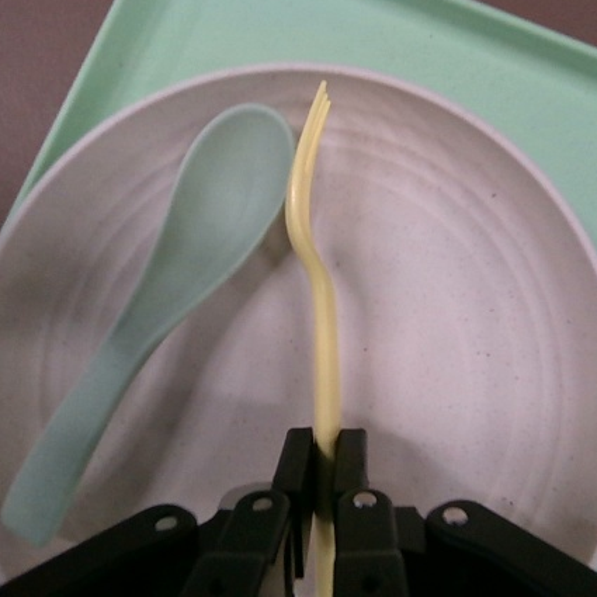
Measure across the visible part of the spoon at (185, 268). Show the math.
Actual size ≈ 14.6 cm
Edges: (36, 543), (272, 109)
Apparent size = √((272 − 36)² + (543 − 109)²) = 494 px
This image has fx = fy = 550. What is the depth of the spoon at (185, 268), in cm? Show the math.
Depth = focal length × actual size ÷ apparent size = 550 × 14.6 ÷ 494 = 16.3 cm
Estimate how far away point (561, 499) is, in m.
0.164
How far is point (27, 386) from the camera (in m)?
0.173
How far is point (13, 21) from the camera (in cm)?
20.4
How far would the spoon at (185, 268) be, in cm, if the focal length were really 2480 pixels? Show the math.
Depth = focal length × actual size ÷ apparent size = 2480 × 14.6 ÷ 494 = 73.3 cm
